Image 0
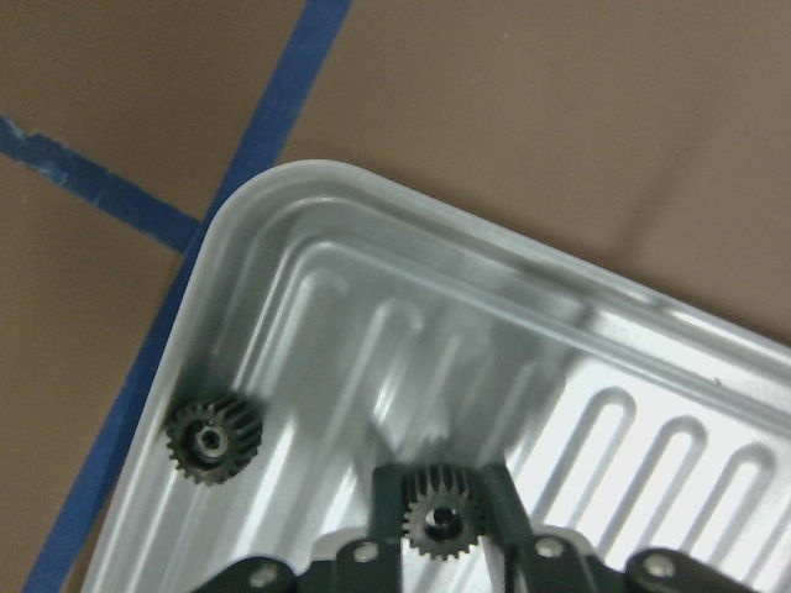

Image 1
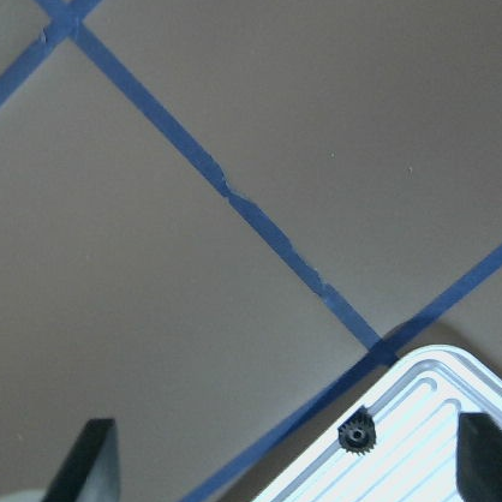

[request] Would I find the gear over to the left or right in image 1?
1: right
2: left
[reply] 1: right
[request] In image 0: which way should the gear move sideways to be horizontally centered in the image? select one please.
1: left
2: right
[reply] 2: right
